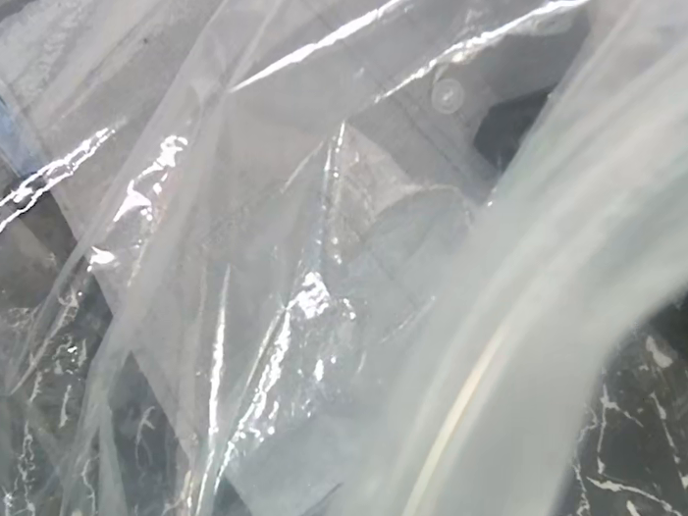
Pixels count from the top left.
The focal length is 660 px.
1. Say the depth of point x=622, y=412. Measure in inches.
approx. 11.4 in
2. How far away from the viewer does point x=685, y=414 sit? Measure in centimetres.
approx. 29.1 cm
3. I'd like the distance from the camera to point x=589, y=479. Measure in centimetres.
approx. 27.7 cm
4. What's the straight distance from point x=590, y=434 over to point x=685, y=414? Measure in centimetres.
approx. 4.1 cm
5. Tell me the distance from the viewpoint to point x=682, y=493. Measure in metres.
approx. 0.277 m
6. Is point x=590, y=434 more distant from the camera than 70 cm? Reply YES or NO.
NO
